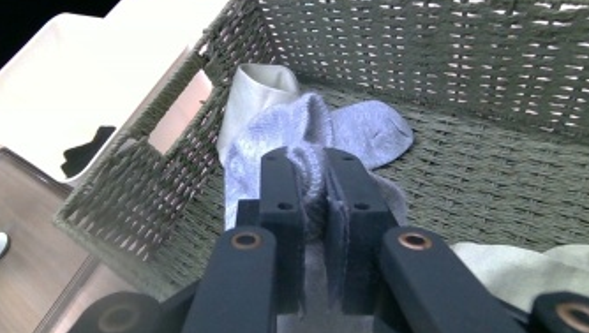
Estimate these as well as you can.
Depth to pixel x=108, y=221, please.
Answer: about 29.4 cm
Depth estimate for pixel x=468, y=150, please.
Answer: about 31.8 cm
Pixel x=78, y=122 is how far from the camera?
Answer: about 49.8 cm
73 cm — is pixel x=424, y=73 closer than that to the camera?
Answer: yes
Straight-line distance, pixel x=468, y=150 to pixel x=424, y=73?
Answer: about 7.3 cm
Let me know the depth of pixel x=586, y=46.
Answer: about 24.3 cm
